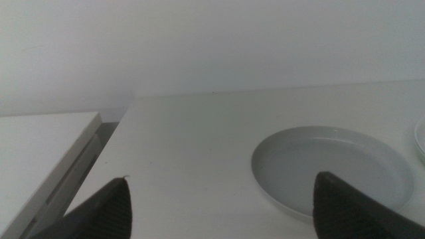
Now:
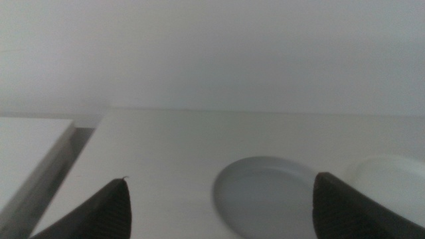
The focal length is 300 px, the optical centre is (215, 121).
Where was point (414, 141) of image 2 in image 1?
out of view
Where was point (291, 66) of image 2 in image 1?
[323, 31]
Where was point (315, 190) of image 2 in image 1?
on the gripper
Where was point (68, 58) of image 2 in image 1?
[88, 49]
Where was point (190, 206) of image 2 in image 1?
[227, 184]
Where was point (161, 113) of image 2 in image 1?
[187, 98]
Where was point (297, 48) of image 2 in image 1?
[328, 9]
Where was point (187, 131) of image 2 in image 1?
[216, 112]
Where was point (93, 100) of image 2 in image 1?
[117, 92]
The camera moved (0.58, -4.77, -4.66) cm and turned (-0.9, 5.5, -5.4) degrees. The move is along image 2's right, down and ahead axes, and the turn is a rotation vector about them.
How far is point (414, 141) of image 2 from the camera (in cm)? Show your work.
In image 1: out of view, so can't triangulate
Estimated depth ≈ 58.9 cm
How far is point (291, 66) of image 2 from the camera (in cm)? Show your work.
In image 1: (323, 31)
Lens distortion: small
Corrected for the turn = (323, 31) rotated by (0.9, -5.5, 5.4) degrees = (300, 38)
Shift in y = 38 - 66 = -28 px
Pixels from centre = 38 - 121 = -83 px
Depth = (focal length * move down - pixels from centre * move ahead) / shift = (300 * (-4.77) - (-83) * (-4.66)) / (-28) = (-1431 - 386.78) / (-28) = -1817.78 / (-28) = 64.9 cm
